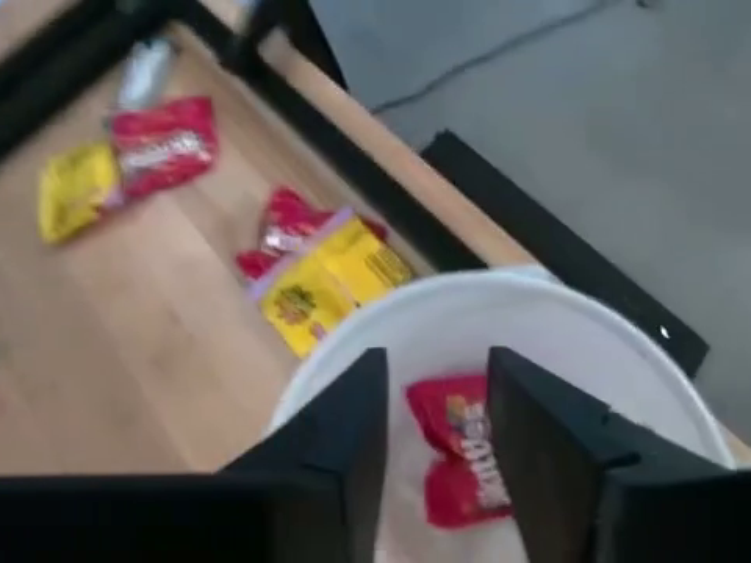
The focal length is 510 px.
### If this photo were flipped left-to-right, would the red candy located at (x=468, y=501) be to the left or right of the red sweet located at (x=165, y=141)?
1) left
2) right
1) left

### Which is safer from a crop that removes the top part of the photo, the red candy located at (x=468, y=501) or the red sweet located at (x=165, y=141)?
1) the red sweet
2) the red candy
2) the red candy

### A tight bounding box around the red sweet located at (x=165, y=141) must grow to also include the red candy located at (x=468, y=501). Which side edge has to be pushed outward, the left or right one?
1) right
2) left
1) right

### Would the red candy located at (x=468, y=501) need a longer hook than the red sweet located at (x=165, y=141) to pull it in to the camera?
1) no
2) yes
1) no

### Scanning the photo bottom row first and moving up, which gets encountered later, the red candy located at (x=468, y=501) or the red sweet located at (x=165, y=141)?
1) the red candy
2) the red sweet
2) the red sweet

### By the rule that equal-sized things look smaller with distance, which of two equal-sized objects at these positions would seem largest, the red sweet located at (x=165, y=141) or the red candy located at (x=468, y=501)?
1) the red sweet
2) the red candy
2) the red candy

